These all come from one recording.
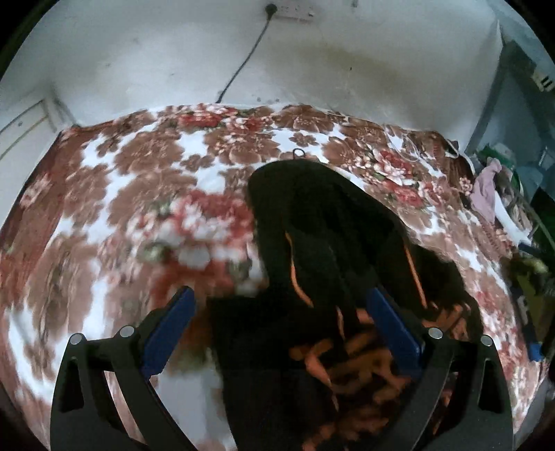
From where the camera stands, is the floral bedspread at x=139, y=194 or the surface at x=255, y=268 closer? Of the surface at x=255, y=268 and the floral bedspread at x=139, y=194, the one nearer the lens is the surface at x=255, y=268.
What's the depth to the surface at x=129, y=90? In camera coordinates, the surface at x=129, y=90 has a depth of 47.9 cm.
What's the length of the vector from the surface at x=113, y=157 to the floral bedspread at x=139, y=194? The straight-line distance between the surface at x=113, y=157 and the floral bedspread at x=139, y=194 is 21.5 cm.
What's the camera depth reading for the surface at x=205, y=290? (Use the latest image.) Relative to the camera, the surface at x=205, y=290 sits at a depth of 26.9 cm.
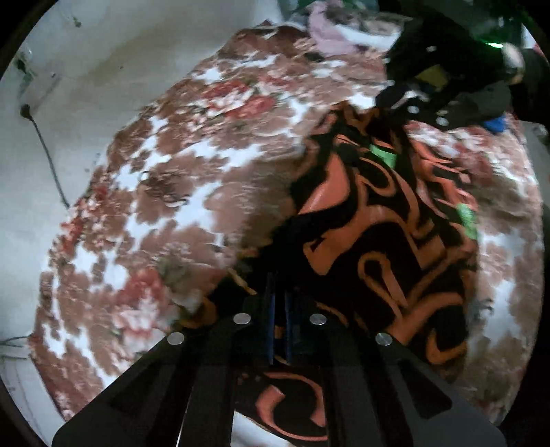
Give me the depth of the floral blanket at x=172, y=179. The camera is separated from the floral blanket at x=172, y=179 by 44.7 cm.
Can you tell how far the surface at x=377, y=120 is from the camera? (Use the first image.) By my estimate, the surface at x=377, y=120 is 74.0 cm from the camera.
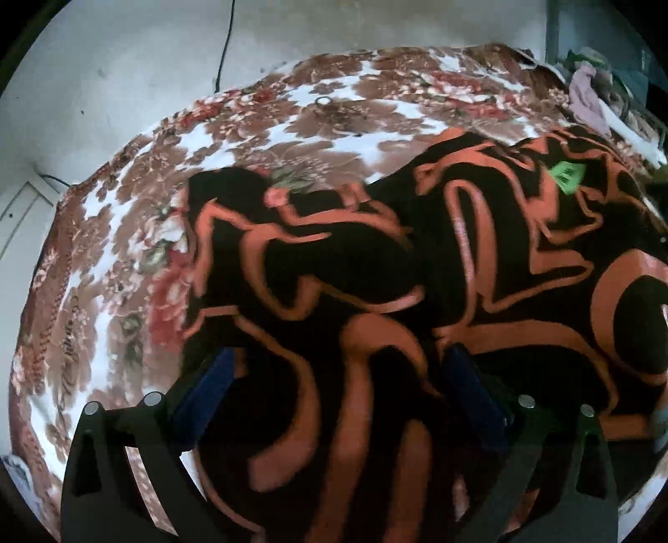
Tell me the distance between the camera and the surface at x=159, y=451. From the viewpoint of this photo, the surface at x=159, y=451 is 4.2 cm away.
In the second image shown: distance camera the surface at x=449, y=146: The camera's distance to the surface at x=449, y=146 comes out to 32.9 cm.
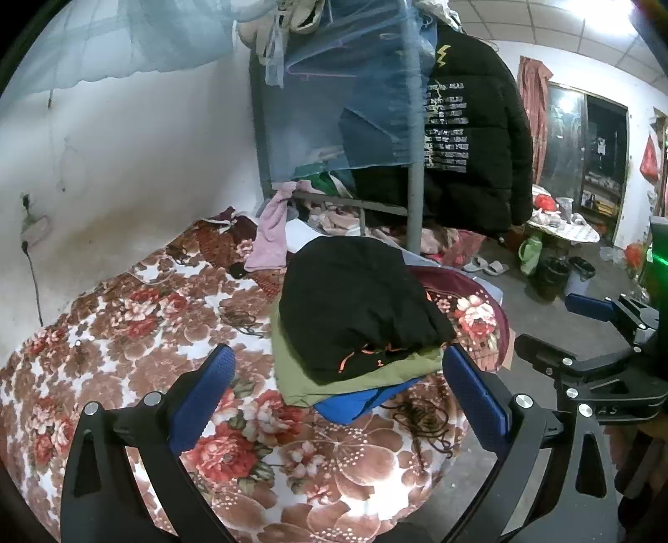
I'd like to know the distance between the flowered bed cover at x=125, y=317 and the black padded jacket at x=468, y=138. The flowered bed cover at x=125, y=317 and the black padded jacket at x=468, y=138 sit about 128.5 cm from each other.
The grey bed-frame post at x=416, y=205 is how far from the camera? The range from the camera to the grey bed-frame post at x=416, y=205 is 74.4 cm.
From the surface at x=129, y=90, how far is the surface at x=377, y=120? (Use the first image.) The surface at x=377, y=120 lies at a distance from the surface at x=129, y=90 of about 96.5 cm.
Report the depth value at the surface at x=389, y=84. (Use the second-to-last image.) From the lens, the surface at x=389, y=84 is about 47.4 cm away.
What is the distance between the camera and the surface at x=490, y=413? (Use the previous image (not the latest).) The surface at x=490, y=413 sits 6.3 cm from the camera.
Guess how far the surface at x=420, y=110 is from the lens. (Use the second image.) Relative to the camera, the surface at x=420, y=110 sits at a depth of 12.8 cm.
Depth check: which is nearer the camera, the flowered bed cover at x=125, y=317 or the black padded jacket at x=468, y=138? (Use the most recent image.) Between the black padded jacket at x=468, y=138 and the flowered bed cover at x=125, y=317, the nearer to the camera turns out to be the black padded jacket.
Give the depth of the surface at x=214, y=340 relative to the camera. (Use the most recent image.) The surface at x=214, y=340 has a depth from the camera of 64.1 cm.
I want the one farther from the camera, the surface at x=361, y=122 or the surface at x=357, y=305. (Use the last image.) Of the surface at x=361, y=122 and the surface at x=357, y=305, the camera is farther from the surface at x=361, y=122.
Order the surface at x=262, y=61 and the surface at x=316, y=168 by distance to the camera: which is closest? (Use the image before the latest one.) Between the surface at x=262, y=61 and the surface at x=316, y=168, the lens is nearest to the surface at x=316, y=168.
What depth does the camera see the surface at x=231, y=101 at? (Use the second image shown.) The camera's distance to the surface at x=231, y=101 comes out to 54.5 cm.
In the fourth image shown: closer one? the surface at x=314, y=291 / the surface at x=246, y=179 When the surface at x=314, y=291 and the surface at x=246, y=179 are compared by distance to the camera, the closer is the surface at x=314, y=291.
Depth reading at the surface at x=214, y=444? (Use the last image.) The distance between the lens and the surface at x=214, y=444 is 37.3 cm.
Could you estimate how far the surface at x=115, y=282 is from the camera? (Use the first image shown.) The z-distance from the camera to the surface at x=115, y=282 is 23.5 cm.
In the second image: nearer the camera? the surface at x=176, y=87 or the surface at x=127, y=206 Of the surface at x=176, y=87 and the surface at x=127, y=206, the one in front from the camera's view is the surface at x=127, y=206.
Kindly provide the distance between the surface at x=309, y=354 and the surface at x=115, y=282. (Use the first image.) The distance from the surface at x=309, y=354 to the surface at x=115, y=282 is 27.9 cm.
